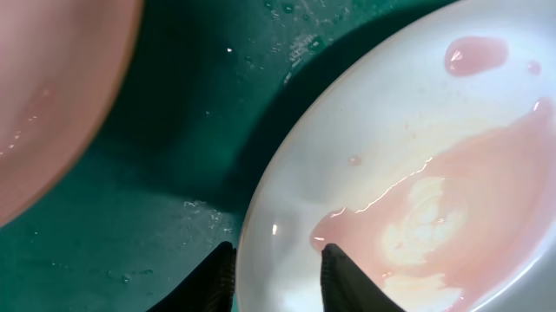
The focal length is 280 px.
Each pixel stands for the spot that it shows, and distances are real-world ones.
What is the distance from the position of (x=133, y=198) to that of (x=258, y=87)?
59mm

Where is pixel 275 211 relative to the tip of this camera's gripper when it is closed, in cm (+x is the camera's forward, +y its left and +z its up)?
(1.2, 0.0, 1.3)

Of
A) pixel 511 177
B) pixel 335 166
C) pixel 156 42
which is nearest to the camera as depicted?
pixel 156 42

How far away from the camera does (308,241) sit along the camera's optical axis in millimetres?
115

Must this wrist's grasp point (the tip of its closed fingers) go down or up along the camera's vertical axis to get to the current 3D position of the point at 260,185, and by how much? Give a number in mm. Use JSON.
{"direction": "up", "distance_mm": 23}

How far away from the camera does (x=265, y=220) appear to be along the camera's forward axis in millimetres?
108

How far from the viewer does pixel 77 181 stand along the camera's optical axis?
93 millimetres

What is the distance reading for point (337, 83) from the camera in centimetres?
9.7

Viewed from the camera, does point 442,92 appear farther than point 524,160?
No

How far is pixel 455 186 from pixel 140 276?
0.14 m

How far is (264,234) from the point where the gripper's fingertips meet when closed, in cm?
1.6

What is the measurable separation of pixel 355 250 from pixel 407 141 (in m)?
0.05

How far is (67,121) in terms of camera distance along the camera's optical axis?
3.34 inches

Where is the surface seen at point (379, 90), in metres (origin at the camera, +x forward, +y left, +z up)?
(0.098, -0.035, 0.023)

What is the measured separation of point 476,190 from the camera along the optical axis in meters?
0.13

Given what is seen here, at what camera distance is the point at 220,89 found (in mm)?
92

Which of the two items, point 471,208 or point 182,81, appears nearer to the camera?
point 182,81

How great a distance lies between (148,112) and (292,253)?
0.08 metres

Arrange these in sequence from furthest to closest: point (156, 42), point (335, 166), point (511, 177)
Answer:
point (511, 177) → point (335, 166) → point (156, 42)

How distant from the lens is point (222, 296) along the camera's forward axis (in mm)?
80

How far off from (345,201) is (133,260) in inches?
3.38

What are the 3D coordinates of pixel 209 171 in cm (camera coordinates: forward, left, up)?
(10.1, 2.5, -0.5)

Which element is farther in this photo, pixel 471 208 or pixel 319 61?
pixel 471 208

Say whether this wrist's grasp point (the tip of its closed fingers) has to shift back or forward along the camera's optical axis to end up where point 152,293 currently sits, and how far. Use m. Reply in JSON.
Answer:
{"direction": "forward", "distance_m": 0.021}

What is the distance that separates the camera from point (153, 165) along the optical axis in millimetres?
96

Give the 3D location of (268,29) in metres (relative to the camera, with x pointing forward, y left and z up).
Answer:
(0.088, 0.004, 0.040)

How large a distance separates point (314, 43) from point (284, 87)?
0.02m
